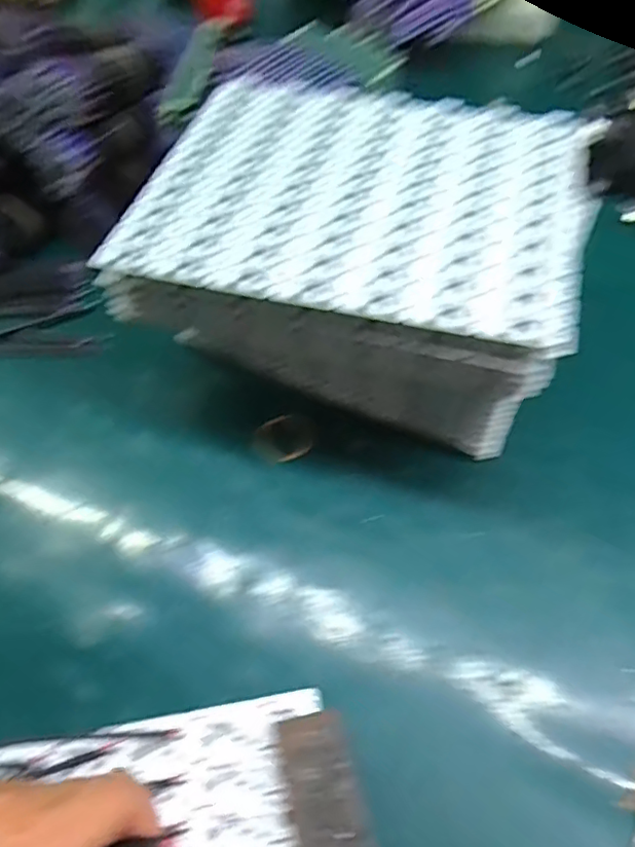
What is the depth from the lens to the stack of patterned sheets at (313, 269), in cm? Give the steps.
Edges: (154, 172), (579, 338)
Physical size across the line of sight ≈ 30.7 cm
Size in pixels = √((579 - 154)² + (338 - 172)²) = 456 px
Focal length ≈ 580 px
Distance from the camera = focal length · physical size / size in pixels = 580 · 30.7 / 456 = 39.0 cm
